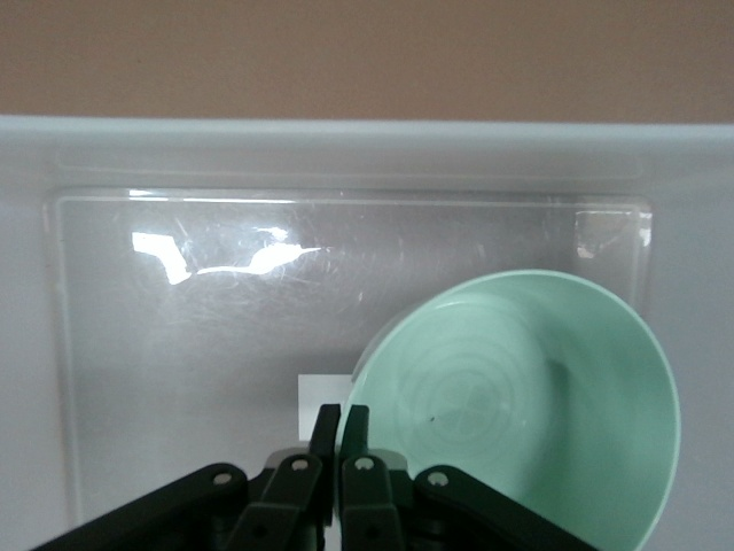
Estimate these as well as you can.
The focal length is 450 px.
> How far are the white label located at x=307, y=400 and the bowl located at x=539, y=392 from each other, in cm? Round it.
11 centimeters
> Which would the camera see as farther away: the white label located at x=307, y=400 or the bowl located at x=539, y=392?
the white label
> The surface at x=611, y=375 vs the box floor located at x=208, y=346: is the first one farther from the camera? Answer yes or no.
no
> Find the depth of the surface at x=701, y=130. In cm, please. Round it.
13 centimeters
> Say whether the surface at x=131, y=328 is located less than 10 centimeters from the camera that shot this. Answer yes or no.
no
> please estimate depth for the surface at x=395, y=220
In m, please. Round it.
0.22 meters
